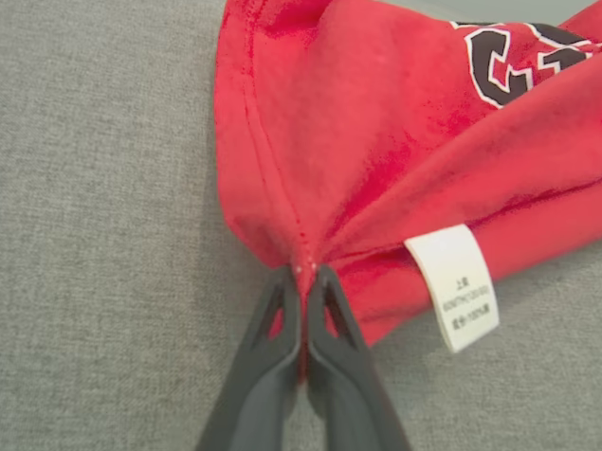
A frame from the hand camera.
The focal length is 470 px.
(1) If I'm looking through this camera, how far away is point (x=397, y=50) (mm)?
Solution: approximately 223 mm
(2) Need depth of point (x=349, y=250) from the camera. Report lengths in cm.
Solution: approximately 14.6 cm
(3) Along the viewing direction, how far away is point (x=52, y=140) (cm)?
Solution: approximately 16.4 cm
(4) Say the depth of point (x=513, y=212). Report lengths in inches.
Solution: approximately 8.0 in
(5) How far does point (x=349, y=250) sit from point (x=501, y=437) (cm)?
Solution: approximately 8.2 cm
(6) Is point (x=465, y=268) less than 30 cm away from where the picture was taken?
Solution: yes
